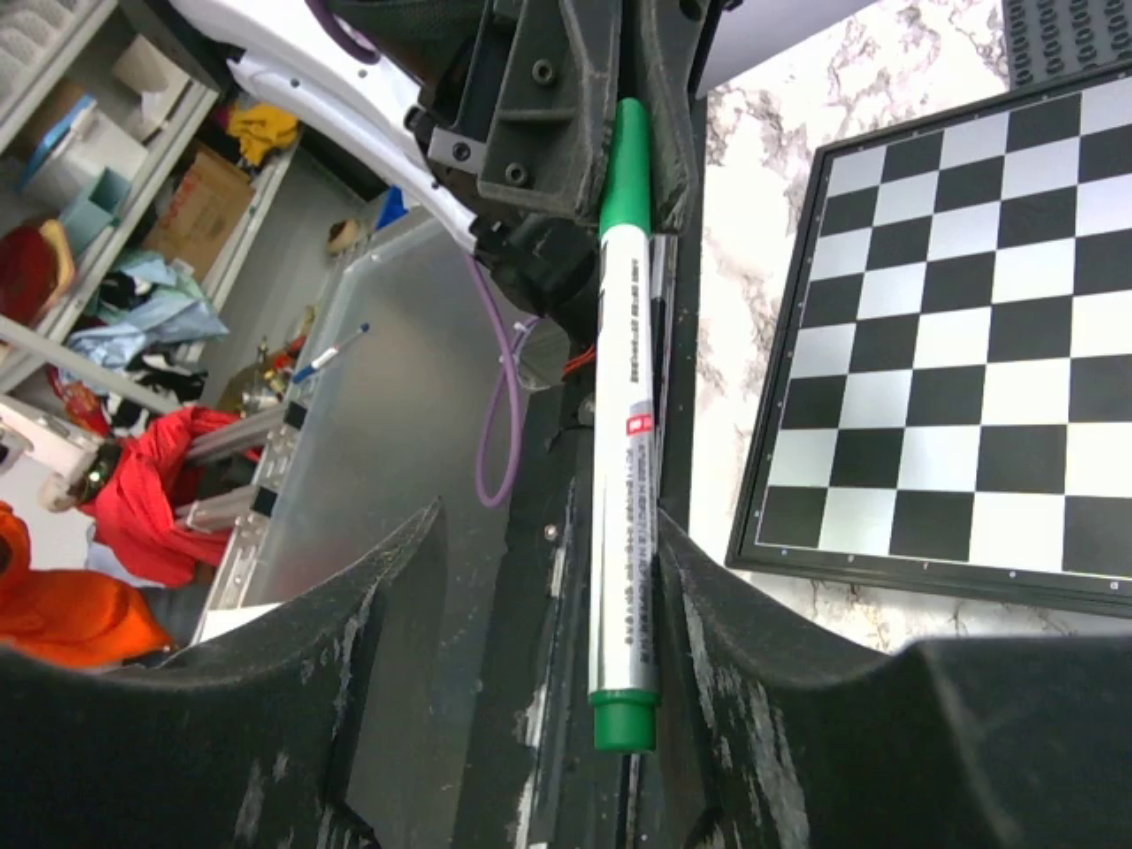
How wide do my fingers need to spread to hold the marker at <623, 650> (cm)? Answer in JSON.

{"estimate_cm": 1.0}

